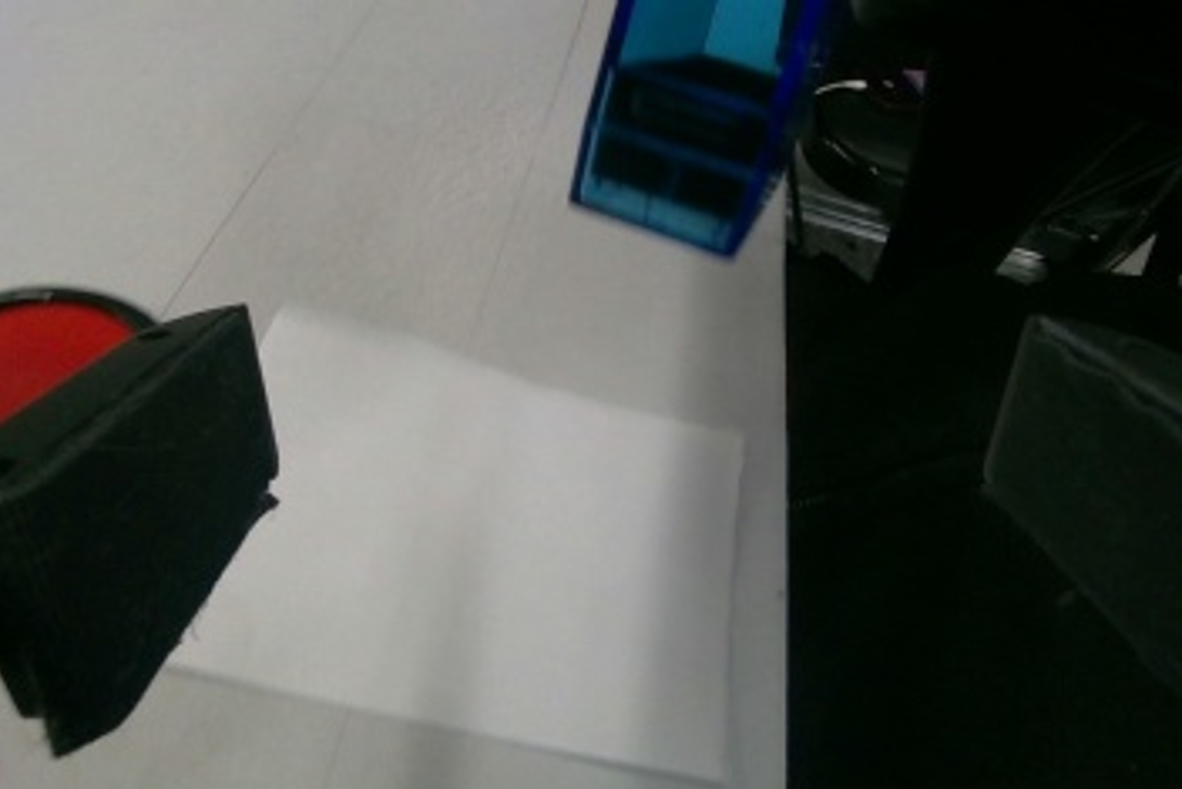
In the frame, the stamp relative to the small white paper slip is on the right.
toward the small white paper slip, the camera-relative depth direction for the stamp: farther
For the stamp versus the small white paper slip in the camera frame, the vertical direction is up.
